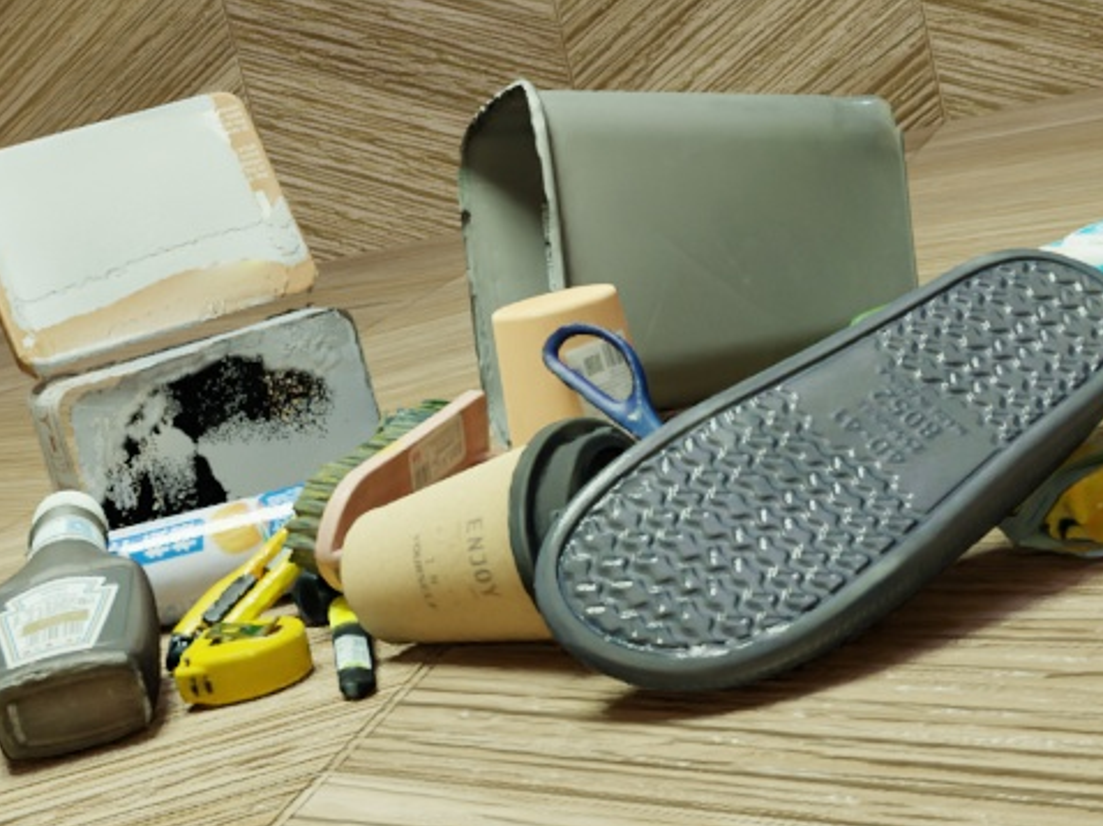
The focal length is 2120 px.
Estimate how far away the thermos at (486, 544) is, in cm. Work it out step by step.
Opposite edges: (342, 583), (632, 443)
Actual size across the view ≈ 13.3 cm
Size in pixels = √((632 − 342)² + (583 − 443)²) = 322 px
Distance = focal length × actual size ÷ size in pixels = 2120 × 13.3 ÷ 322 = 87.6 cm
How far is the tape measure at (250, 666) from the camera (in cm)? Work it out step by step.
Opposite edges: (171, 677), (310, 647)
Actual size across the view ≈ 6.2 cm
Size in pixels = √((310 − 171)² + (677 − 647)²) = 142 px
Distance = focal length × actual size ÷ size in pixels = 2120 × 6.2 ÷ 142 = 92.6 cm
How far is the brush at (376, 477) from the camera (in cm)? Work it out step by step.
Opposite edges: (293, 559), (483, 392)
Actual size across the view ≈ 11.8 cm
Size in pixels = √((483 − 293)² + (559 − 392)²) = 253 px
Distance = focal length × actual size ÷ size in pixels = 2120 × 11.8 ÷ 253 = 98.9 cm
